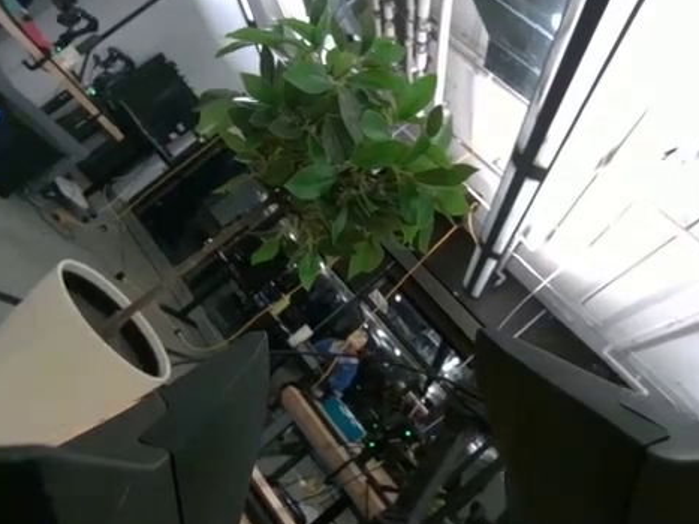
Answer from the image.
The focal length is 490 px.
point 121,53 behind point 582,27 (depth) - 2.0 meters
point 659,261 z distance from camera - 3.5 meters
further back: point 518,104 or point 229,403 - point 518,104
